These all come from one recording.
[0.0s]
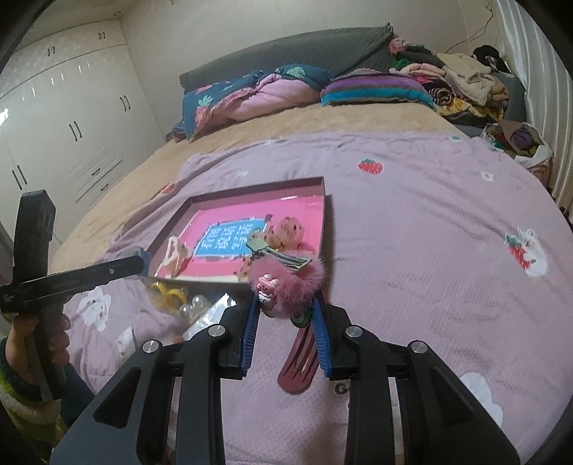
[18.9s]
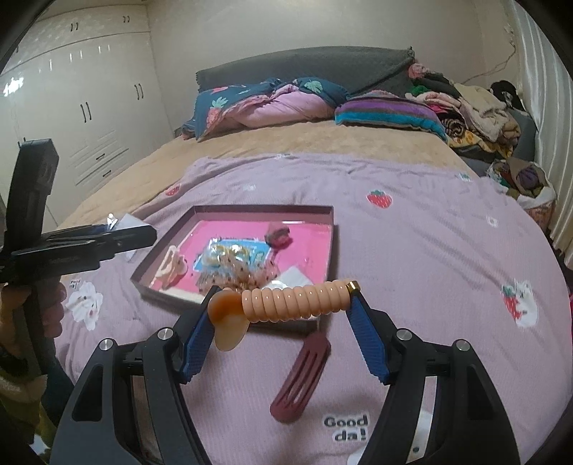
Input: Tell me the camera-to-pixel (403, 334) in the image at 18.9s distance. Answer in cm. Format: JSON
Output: {"value_cm": 6.9}
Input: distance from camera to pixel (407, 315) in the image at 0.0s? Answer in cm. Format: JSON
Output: {"value_cm": 19.4}
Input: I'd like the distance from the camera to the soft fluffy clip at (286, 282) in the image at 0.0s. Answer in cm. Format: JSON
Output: {"value_cm": 10.1}
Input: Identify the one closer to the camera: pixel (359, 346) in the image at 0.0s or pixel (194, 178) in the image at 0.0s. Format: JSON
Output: {"value": "pixel (359, 346) in the image at 0.0s"}
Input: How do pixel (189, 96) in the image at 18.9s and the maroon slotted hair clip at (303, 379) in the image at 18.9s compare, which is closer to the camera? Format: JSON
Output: {"value": "maroon slotted hair clip at (303, 379) in the image at 18.9s"}
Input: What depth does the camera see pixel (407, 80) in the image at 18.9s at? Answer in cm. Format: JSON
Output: {"value_cm": 132.9}
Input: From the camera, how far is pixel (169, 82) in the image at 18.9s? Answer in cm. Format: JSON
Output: {"value_cm": 200.5}
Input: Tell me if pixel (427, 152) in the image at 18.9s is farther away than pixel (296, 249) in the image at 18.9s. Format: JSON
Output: {"value": true}
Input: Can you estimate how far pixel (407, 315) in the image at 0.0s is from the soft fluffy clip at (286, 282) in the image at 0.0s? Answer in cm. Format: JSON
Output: {"value_cm": 17.0}
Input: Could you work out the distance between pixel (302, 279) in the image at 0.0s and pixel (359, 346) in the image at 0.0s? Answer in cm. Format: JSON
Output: {"value_cm": 4.4}
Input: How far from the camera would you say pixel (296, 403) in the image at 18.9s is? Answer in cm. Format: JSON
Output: {"value_cm": 17.2}
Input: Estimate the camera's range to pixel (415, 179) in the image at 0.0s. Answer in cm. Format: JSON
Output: {"value_cm": 35.8}
